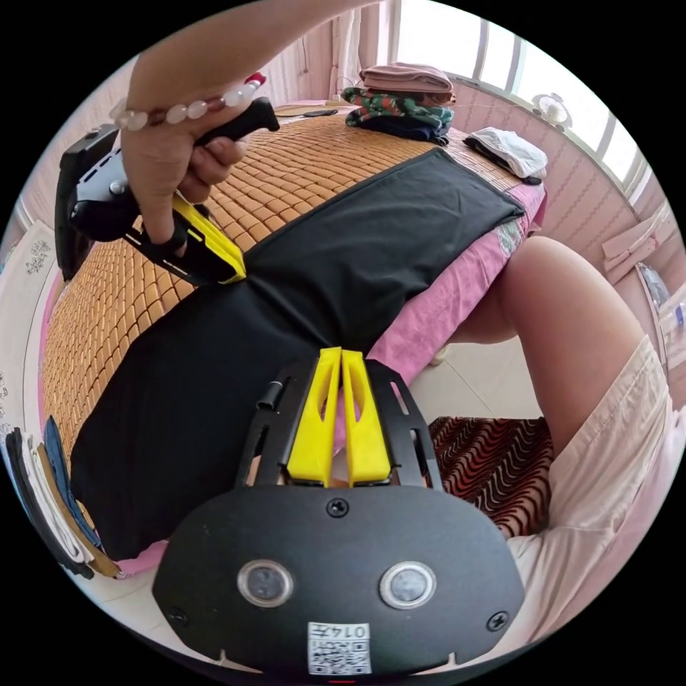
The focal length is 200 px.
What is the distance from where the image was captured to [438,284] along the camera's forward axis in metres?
0.223

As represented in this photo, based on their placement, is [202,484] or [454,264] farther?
[454,264]

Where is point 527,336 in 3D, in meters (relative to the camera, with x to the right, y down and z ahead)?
(0.317, -0.022, 0.268)

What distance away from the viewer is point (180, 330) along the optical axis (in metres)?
0.190

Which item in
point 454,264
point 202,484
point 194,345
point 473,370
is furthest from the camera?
point 473,370

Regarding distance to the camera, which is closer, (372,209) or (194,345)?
(194,345)

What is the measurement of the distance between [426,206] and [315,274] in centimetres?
22.4

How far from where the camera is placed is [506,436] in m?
0.277

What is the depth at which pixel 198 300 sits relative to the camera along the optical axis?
0.204 m

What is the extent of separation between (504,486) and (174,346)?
0.492 m

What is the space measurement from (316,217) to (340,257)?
94mm

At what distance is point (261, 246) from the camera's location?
232 mm

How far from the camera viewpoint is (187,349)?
18.3 cm

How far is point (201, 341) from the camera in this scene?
0.614ft

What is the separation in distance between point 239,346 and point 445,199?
1.312ft

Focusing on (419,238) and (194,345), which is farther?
(419,238)

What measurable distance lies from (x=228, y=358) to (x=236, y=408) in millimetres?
51

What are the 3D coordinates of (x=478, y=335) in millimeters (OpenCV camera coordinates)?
(350, -37, 471)

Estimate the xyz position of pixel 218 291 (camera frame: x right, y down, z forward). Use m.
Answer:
(-0.154, -0.069, 0.208)

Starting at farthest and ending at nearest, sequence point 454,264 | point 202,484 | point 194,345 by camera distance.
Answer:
point 454,264 → point 194,345 → point 202,484

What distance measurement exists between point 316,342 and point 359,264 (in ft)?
0.332

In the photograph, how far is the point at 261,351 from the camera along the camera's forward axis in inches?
7.33

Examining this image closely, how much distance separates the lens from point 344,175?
304 millimetres
